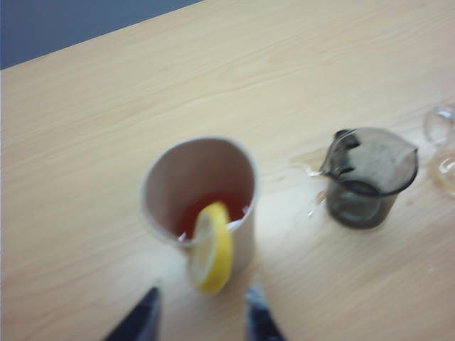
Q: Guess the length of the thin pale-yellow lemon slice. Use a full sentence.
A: The true length of the thin pale-yellow lemon slice, not its pixel size, is 0.045 metres.
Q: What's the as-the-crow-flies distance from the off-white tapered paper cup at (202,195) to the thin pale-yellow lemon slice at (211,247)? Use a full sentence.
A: The Euclidean distance from the off-white tapered paper cup to the thin pale-yellow lemon slice measures 0.098 metres.
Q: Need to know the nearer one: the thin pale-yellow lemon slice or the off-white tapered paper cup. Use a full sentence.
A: Of the thin pale-yellow lemon slice and the off-white tapered paper cup, the shallower in depth is the thin pale-yellow lemon slice.
